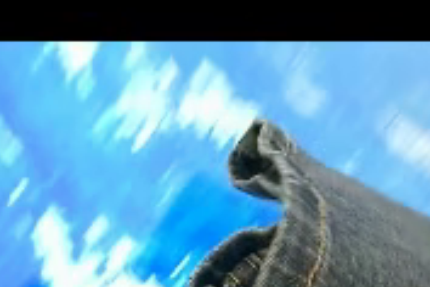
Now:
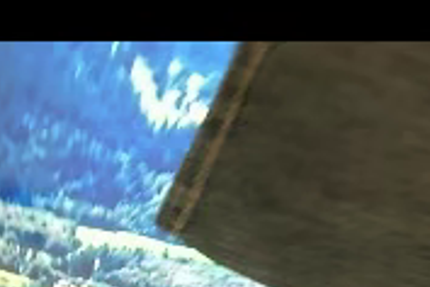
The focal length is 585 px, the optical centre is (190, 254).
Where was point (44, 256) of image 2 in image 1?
out of view
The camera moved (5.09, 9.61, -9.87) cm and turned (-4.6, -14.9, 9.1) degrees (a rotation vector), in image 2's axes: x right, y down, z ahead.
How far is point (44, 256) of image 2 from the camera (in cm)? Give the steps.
Match in image 1: out of view, so can't triangulate
Estimated depth ≈ 40.8 cm
